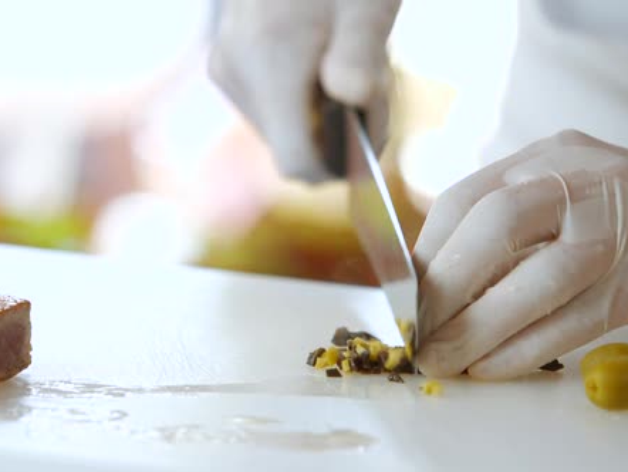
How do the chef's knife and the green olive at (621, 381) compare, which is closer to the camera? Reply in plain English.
The nearer to the camera, of the chef's knife and the green olive at (621, 381), is the green olive.
